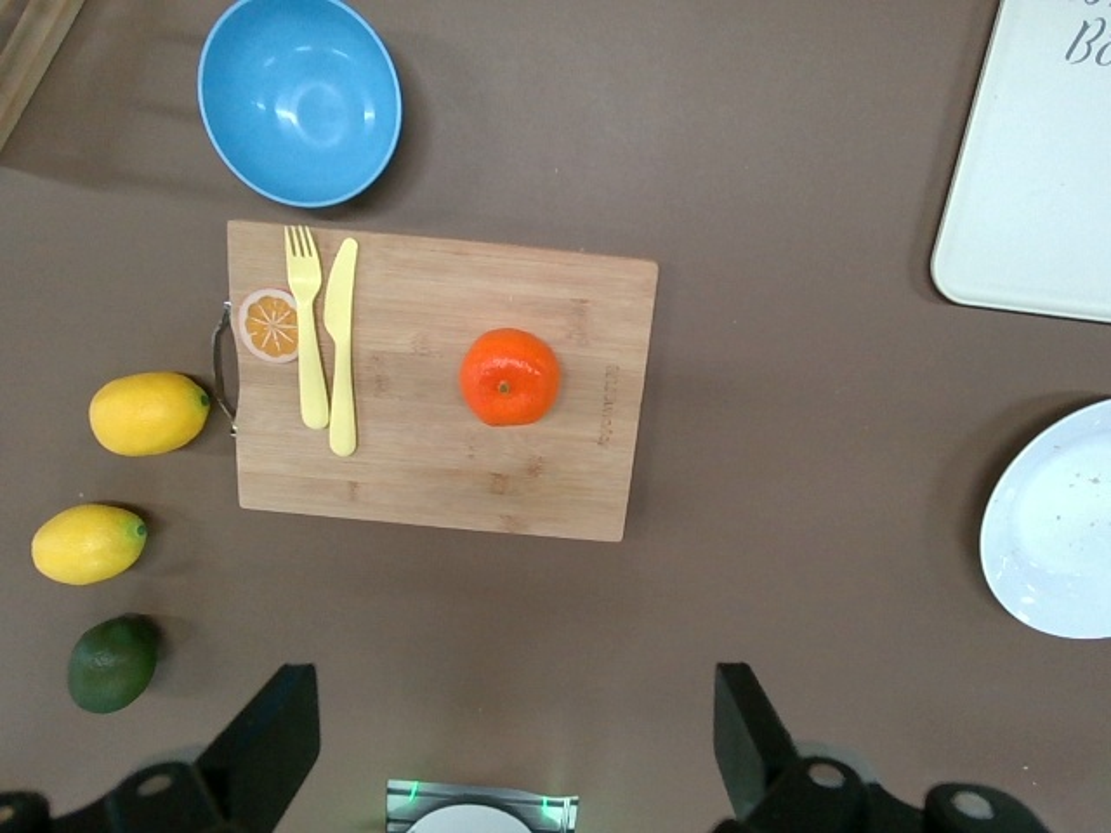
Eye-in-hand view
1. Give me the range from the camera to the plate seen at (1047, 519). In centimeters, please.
Maybe 58.6 centimeters.
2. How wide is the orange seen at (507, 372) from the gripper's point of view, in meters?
I'd say 0.073 meters.
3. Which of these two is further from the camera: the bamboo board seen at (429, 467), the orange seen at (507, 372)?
The bamboo board is the more distant one.
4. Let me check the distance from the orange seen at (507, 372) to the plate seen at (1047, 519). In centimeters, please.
Estimated: 49.3 centimeters.
